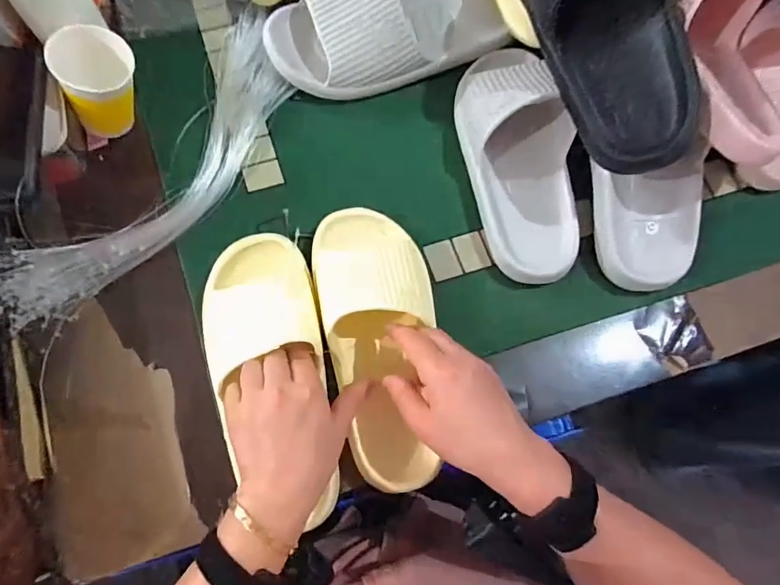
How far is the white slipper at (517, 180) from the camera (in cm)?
46.6
